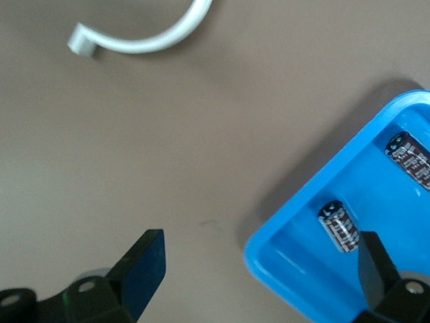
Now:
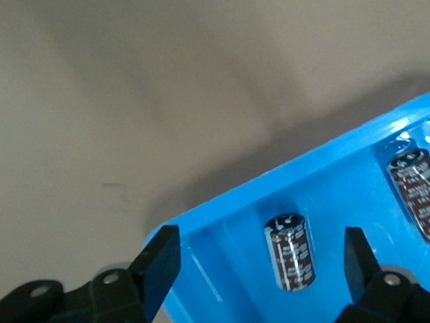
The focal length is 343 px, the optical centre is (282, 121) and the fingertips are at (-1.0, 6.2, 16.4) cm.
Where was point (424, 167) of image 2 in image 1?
[408, 146]
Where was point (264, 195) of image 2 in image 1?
[312, 196]
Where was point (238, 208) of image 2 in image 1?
[297, 210]
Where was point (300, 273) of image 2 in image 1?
[351, 238]
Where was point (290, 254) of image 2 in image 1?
[340, 229]
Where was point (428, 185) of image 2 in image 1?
[415, 156]
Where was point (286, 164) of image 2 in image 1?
[318, 173]
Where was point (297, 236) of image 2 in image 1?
[341, 216]
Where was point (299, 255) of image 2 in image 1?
[346, 227]
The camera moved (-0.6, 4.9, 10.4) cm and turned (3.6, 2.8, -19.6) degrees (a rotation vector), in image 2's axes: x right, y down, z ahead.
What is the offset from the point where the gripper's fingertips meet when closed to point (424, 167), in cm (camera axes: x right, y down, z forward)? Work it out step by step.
In image 1: (408, 146)
Lens distortion: small
With the camera's turn undone = (408, 146) rotated by (-3.6, -2.8, 19.6) degrees = (372, 205)
Disparity in x = 372 - 424 = -52 px
Pixels from centre = 372 - 282 = 90 px
Depth = (focal length · move right - pixels from centre · move ahead) / disparity = (343 · (-0.6) - 90 · 10.4) / (-52) = (-205.8 - 936) / (-52) = -1141.8 / (-52) = 22.0 cm
Right of the camera = (x - centre x) · depth / focal length = (424 - 282) · 22.0 / 343 = 9.1 cm
Down from the camera = (y - centre y) · depth / focal length = (167 - 121) · 22.0 / 343 = 3.0 cm
From the fingertips = (right, down, depth) - fingertips = (9.1, 3.0, 22.0) - (-1.0, 6.2, 16.4) = (10.1, -3.2, 5.6) cm
Between the fingers? no
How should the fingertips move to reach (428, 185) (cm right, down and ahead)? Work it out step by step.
In image 1: (415, 156)
Lens distortion: small
With the camera's turn undone = (415, 156) rotated by (-3.6, -2.8, 19.6) degrees = (375, 217)
Disparity in x = 375 - 428 = -53 px
Pixels from centre = 375 - 282 = 93 px
Depth = (focal length · move right - pixels from centre · move ahead) / disparity = (343 · (-0.6) - 93 · 10.4) / (-53) = (-205.8 - 967.2) / (-53) = -1173 / (-53) = 22.1 cm
Right of the camera = (x - centre x) · depth / focal length = (428 - 282) · 22.1 / 343 = 9.4 cm
Down from the camera = (y - centre y) · depth / focal length = (185 - 121) · 22.1 / 343 = 4.1 cm
From the fingertips = (right, down, depth) - fingertips = (9.4, 4.1, 22.1) - (-1.0, 6.2, 16.4) = (10.4, -2.1, 5.7) cm
Between the fingers? no
